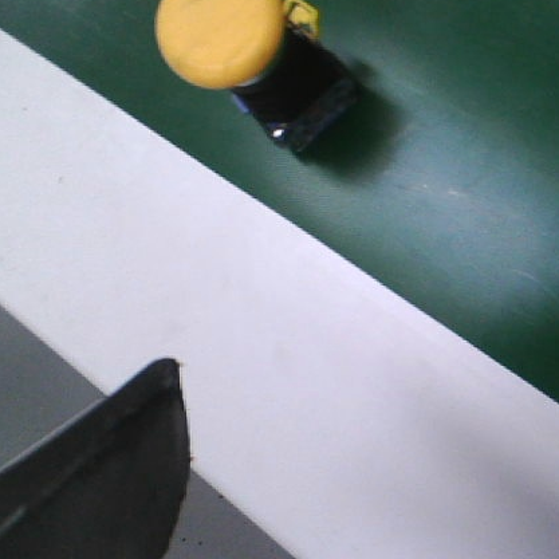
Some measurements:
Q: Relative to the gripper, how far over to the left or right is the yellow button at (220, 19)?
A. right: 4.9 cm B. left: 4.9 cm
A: B
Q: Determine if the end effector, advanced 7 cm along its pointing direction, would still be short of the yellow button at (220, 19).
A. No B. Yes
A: B
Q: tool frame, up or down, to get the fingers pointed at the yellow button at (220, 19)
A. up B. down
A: A
